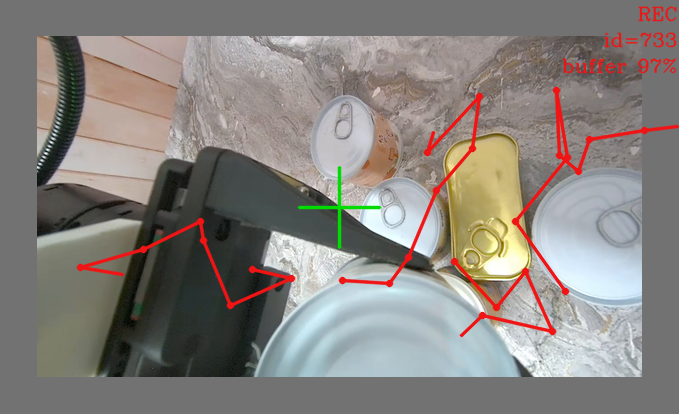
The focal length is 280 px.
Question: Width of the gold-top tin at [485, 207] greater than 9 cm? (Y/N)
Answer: N

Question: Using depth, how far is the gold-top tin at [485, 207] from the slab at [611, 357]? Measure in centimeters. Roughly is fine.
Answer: 14 cm

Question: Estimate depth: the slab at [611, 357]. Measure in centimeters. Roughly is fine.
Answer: 21 cm

